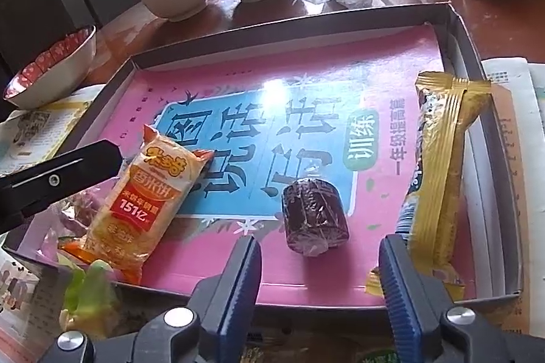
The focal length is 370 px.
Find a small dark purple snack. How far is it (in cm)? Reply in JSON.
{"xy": [315, 215], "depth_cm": 16.0}
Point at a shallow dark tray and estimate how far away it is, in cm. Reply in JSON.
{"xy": [455, 28], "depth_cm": 24.9}
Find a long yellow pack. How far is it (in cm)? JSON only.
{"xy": [440, 162], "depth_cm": 14.9}
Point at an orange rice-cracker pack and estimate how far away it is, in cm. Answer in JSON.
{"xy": [148, 201], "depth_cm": 19.0}
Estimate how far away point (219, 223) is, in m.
0.199
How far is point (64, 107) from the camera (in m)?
0.386
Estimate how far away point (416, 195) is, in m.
0.147
